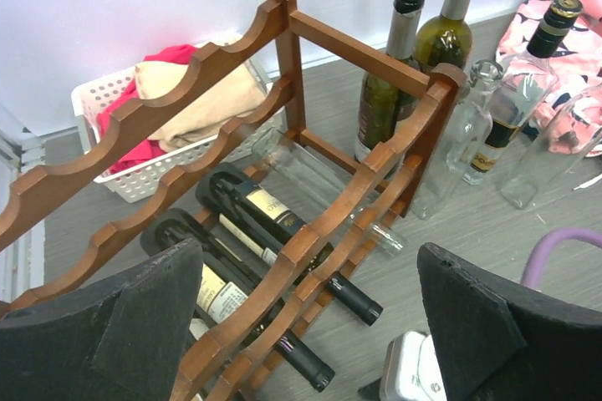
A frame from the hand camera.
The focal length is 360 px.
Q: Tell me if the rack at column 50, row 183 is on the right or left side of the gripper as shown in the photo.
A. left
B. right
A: A
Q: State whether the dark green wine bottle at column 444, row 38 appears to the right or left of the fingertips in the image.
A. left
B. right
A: B
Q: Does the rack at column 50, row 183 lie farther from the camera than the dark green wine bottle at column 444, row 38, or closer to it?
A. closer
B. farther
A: A
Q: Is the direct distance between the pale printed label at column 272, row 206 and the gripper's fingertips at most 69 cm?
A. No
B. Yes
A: B
